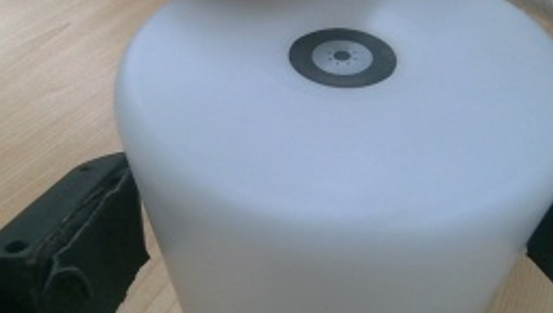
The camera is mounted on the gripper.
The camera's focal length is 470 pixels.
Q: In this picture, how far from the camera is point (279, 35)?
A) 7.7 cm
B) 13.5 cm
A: A
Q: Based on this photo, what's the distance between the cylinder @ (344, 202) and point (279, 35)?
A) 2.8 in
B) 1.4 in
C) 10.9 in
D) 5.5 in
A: B
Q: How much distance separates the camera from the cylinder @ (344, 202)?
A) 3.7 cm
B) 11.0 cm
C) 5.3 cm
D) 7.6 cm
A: C
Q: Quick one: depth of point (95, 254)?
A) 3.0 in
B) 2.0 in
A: A
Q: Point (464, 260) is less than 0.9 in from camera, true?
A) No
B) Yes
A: A
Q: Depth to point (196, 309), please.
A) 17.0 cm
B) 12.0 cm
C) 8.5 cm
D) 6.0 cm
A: C
